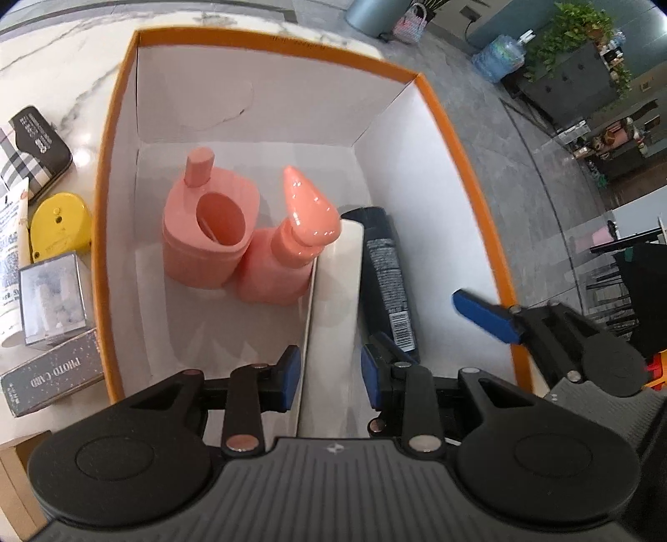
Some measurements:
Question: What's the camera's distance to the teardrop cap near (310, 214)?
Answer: 5.5 in

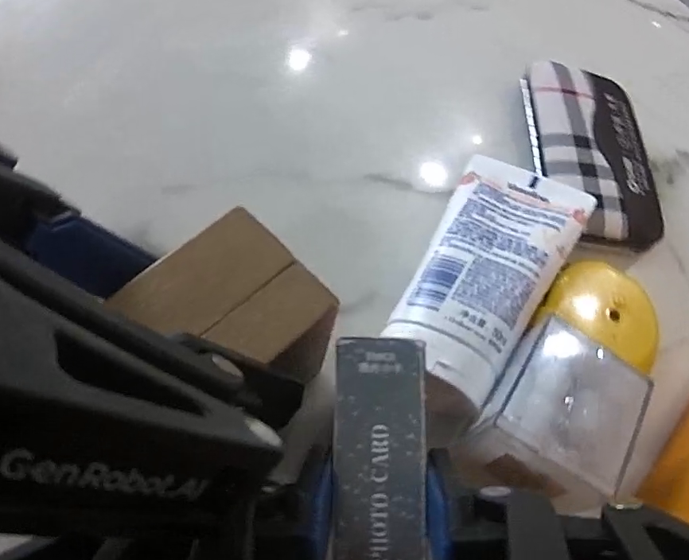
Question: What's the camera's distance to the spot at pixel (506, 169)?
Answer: 9.8 in

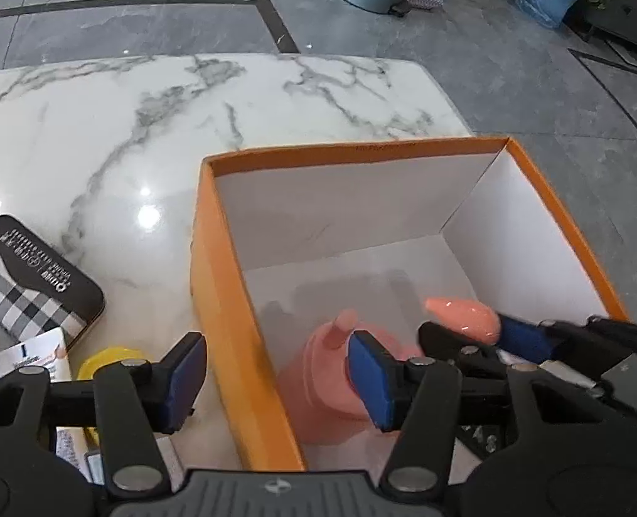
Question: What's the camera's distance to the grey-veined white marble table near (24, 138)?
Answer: 12.7 in

